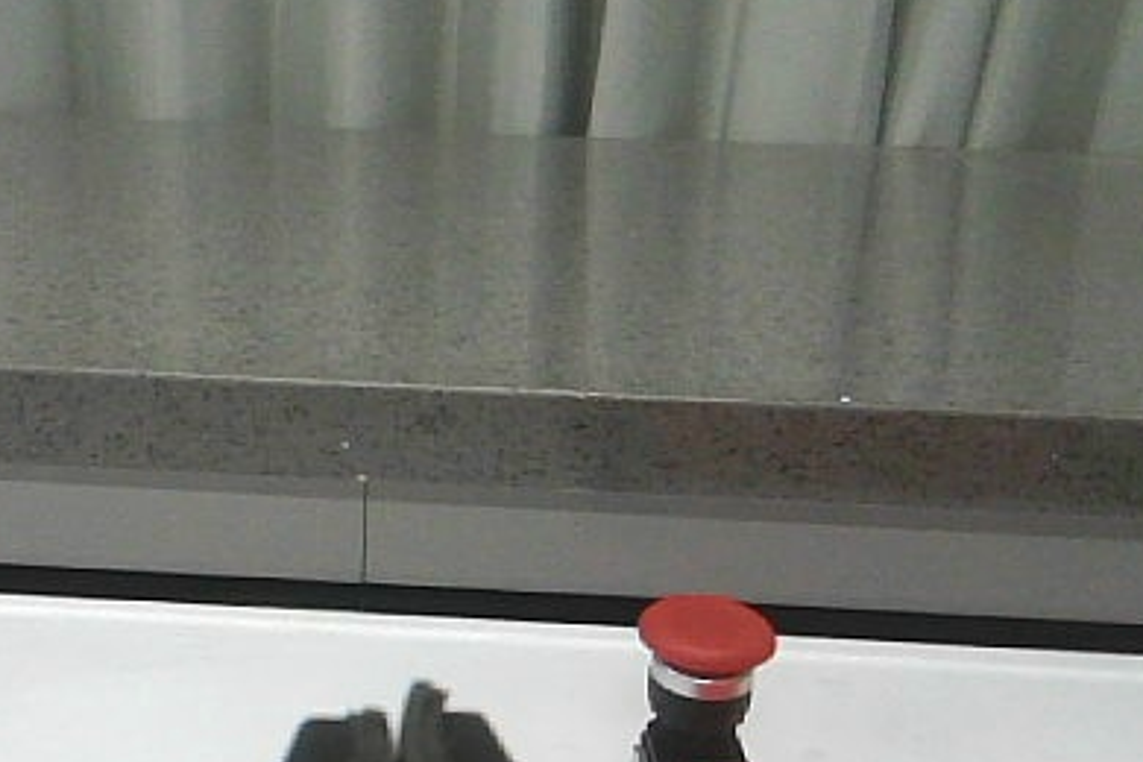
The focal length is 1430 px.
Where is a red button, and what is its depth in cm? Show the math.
Location: (710, 637)
Opposite edges: (643, 635), (775, 635)
Size in the image = 775 − 643 = 132 px
Real size ≈ 3.8 cm
Distance from the camera = focal length × real size ÷ size in the image = 1430 × 3.8 ÷ 132 = 41.2 cm
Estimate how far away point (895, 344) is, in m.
0.599
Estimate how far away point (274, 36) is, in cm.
112.7
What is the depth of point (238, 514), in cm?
57.5
